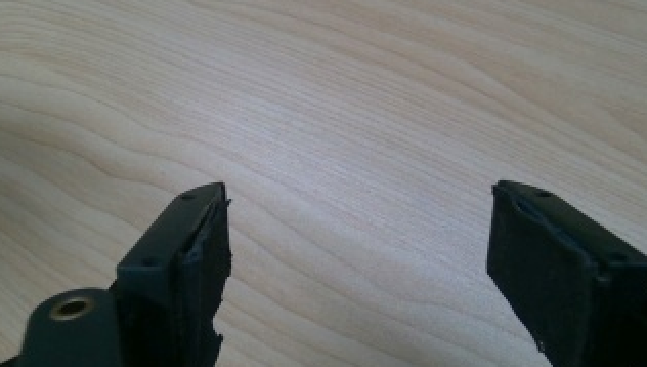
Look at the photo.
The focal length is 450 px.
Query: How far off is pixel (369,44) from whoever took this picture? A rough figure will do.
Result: ~22 cm.
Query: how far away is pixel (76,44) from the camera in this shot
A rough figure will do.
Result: ~24 cm.
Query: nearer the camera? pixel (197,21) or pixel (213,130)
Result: Pixel (213,130).
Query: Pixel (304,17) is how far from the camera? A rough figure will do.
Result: ~23 cm.
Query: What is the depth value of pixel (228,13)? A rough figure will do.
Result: ~24 cm.
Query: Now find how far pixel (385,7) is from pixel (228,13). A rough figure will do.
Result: ~8 cm.
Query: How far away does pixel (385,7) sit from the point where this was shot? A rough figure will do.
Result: ~23 cm.
